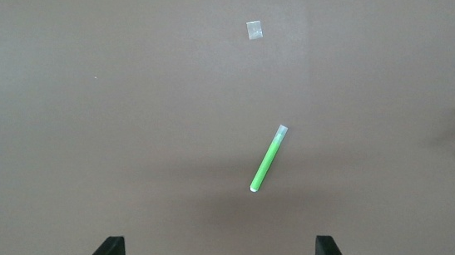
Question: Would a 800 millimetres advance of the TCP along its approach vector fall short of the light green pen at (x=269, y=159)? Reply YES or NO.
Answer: NO.

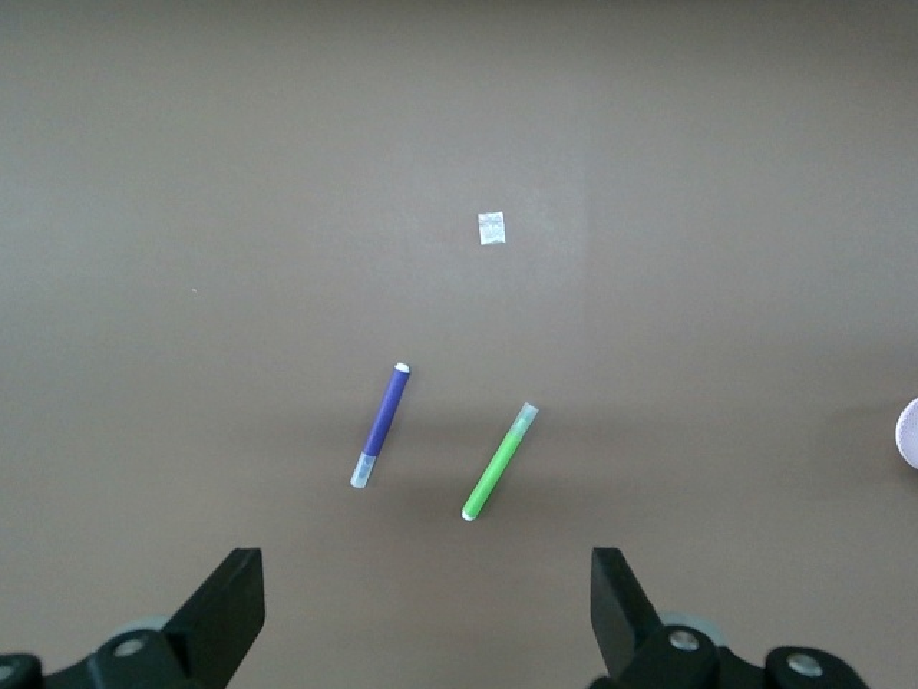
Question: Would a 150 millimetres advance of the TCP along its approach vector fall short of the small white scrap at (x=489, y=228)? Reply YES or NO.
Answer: YES.

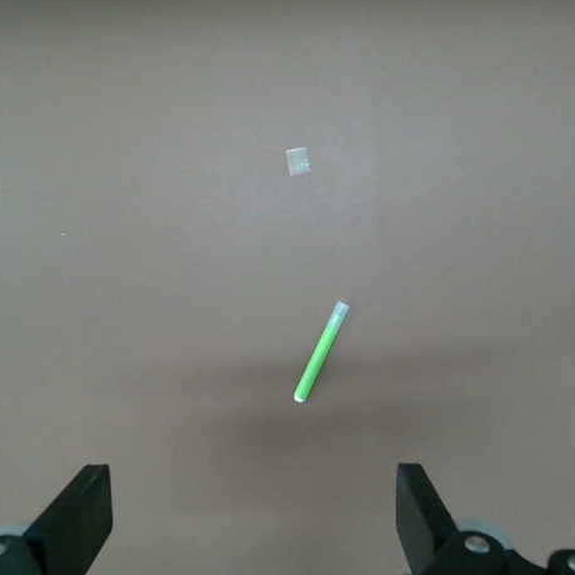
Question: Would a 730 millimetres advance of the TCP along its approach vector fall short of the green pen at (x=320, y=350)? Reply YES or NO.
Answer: NO.

